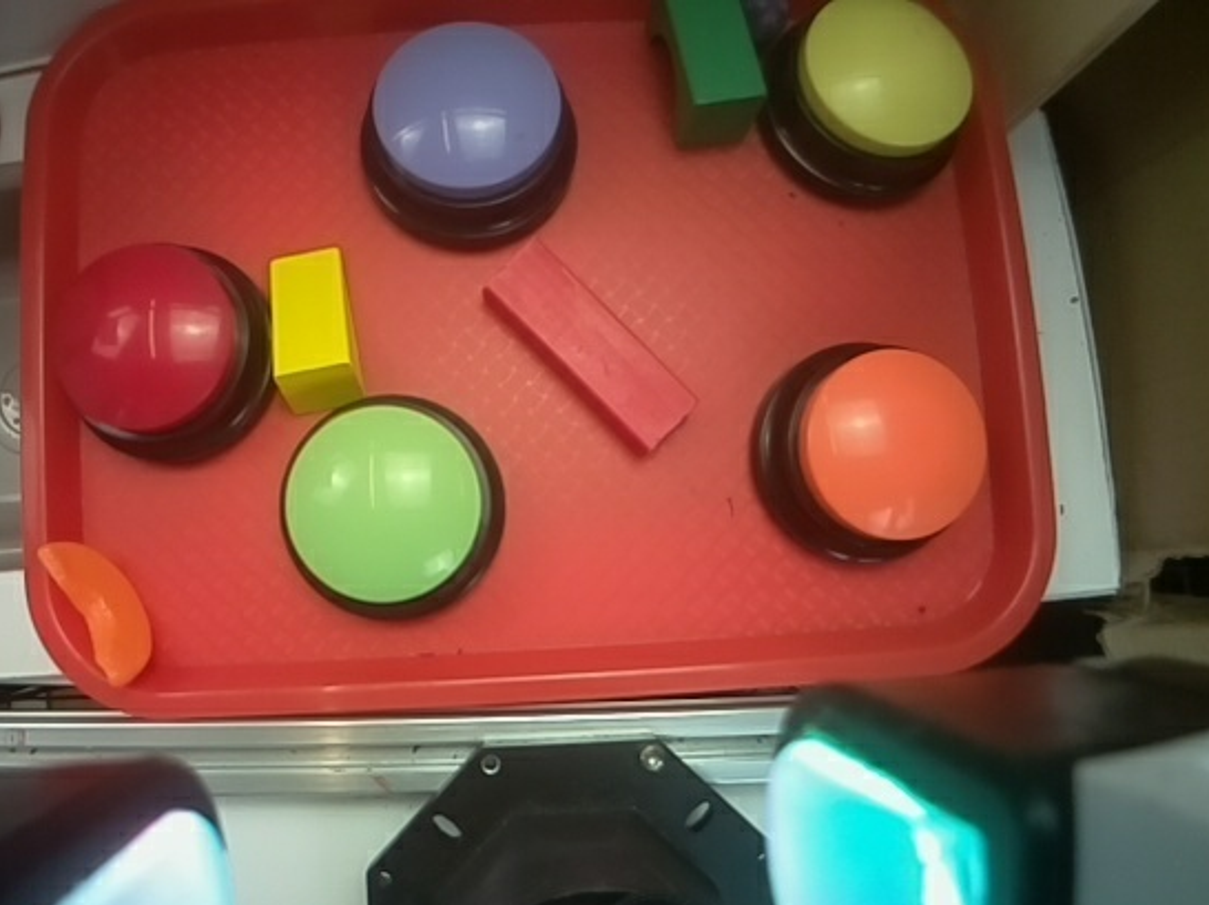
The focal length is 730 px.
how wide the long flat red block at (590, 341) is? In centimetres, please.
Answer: 3.0 cm
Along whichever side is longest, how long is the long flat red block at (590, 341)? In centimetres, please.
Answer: 8.9 cm
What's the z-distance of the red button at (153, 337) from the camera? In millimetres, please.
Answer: 260 mm
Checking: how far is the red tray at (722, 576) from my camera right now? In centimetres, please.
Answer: 29.1 cm
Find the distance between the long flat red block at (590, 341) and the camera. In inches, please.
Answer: 10.9 in
